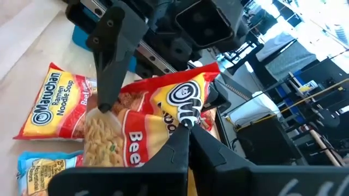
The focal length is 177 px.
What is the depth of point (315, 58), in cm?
436.1
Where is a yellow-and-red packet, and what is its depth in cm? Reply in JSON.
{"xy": [51, 109], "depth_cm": 24.0}
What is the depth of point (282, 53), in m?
4.87
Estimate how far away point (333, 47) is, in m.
4.16
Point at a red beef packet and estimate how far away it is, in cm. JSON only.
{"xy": [163, 117], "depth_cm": 11.4}
